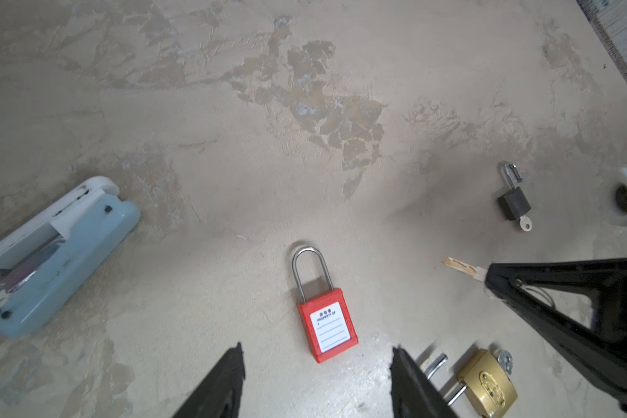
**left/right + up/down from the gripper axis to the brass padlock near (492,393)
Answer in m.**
0.166 right, 0.162 down

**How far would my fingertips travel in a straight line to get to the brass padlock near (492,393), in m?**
0.247

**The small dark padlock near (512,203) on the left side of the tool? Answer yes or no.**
No

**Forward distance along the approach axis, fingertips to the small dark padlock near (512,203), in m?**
0.214

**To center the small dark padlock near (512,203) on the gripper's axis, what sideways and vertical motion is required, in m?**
0.232 right, 0.039 down

